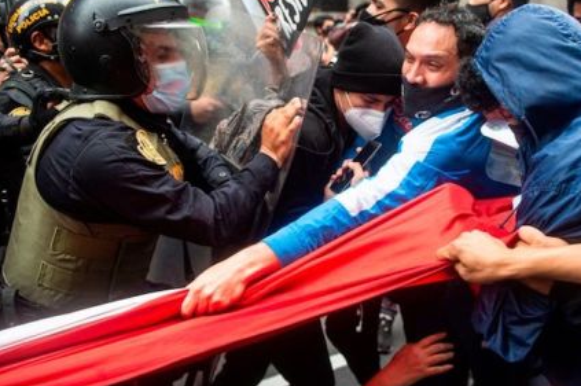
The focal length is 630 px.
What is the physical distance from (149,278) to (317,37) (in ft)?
3.37

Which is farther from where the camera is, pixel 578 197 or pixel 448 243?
pixel 448 243

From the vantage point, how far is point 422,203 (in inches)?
66.4

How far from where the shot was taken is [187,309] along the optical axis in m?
1.59

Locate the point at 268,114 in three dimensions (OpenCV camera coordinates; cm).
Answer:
(-7, -26, 214)

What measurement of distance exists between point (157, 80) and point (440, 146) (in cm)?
94

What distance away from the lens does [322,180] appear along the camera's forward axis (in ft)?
8.21

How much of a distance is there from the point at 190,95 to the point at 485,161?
1033mm

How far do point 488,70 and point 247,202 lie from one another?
33.9 inches

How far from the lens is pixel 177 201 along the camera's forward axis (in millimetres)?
1920

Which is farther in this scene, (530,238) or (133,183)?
(133,183)

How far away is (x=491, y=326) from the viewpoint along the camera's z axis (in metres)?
1.51

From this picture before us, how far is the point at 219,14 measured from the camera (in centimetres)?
247

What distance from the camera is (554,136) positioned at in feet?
4.51

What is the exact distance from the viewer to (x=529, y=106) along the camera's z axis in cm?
137

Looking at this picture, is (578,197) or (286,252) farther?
(286,252)

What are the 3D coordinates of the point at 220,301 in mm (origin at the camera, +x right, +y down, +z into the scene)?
(-170, 267, 1586)

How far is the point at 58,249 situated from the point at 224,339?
79cm

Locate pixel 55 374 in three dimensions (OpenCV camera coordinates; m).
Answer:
(-0.53, 0.41, 1.50)

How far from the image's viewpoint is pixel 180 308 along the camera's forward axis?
1.62 m

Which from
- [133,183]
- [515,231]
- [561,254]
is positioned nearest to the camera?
[561,254]

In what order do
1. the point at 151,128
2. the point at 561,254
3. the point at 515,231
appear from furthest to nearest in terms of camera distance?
the point at 151,128
the point at 515,231
the point at 561,254

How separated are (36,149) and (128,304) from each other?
699mm
